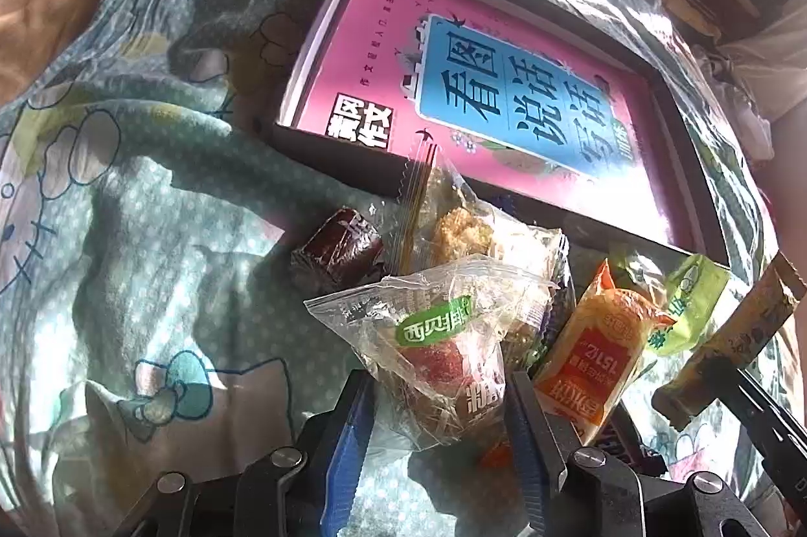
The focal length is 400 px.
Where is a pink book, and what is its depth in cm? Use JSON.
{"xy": [516, 108], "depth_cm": 23.8}
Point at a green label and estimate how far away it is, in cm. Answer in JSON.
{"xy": [434, 324], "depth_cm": 9.7}
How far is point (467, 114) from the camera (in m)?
0.218
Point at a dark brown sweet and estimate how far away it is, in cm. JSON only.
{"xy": [338, 244], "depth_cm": 14.1}
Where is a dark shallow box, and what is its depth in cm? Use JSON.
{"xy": [335, 153], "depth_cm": 14.6}
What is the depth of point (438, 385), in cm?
10.2
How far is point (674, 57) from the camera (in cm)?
49.3
